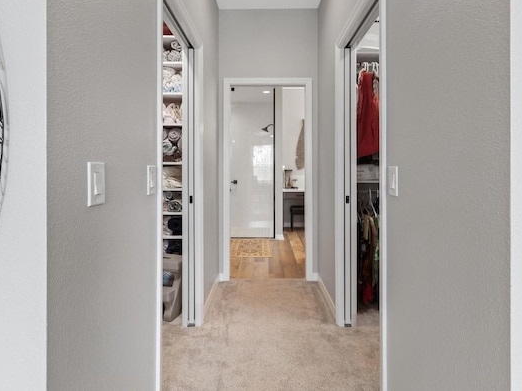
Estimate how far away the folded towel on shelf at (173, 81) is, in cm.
290.6
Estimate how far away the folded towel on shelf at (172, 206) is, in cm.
293.9
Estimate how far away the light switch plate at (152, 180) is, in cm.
147.7
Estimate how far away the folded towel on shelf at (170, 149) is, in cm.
294.7
